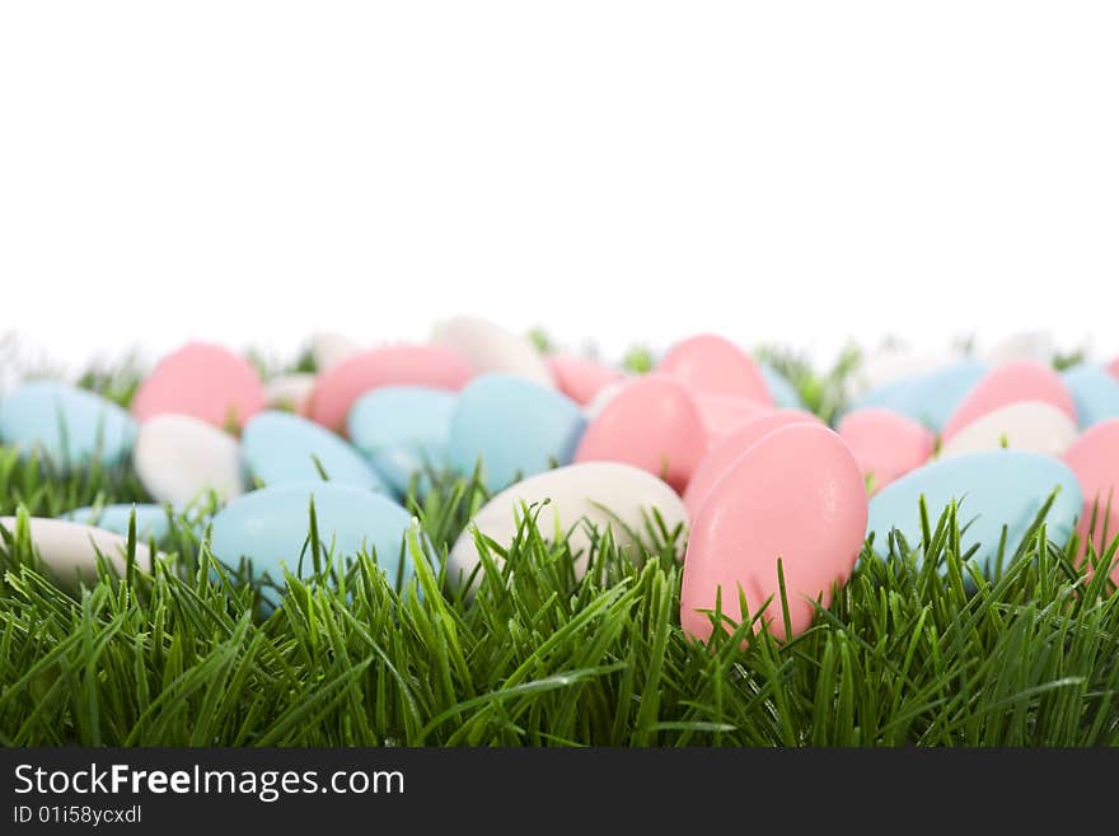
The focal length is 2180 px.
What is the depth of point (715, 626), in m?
0.24
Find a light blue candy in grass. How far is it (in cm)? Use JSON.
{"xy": [981, 501], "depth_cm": 27.7}
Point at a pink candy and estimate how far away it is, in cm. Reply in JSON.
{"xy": [772, 528], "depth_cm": 25.0}
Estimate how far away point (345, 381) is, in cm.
38.0
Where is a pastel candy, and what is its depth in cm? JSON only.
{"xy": [571, 510], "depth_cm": 28.1}
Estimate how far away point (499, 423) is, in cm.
33.1
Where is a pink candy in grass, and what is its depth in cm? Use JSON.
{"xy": [201, 387], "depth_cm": 39.1}
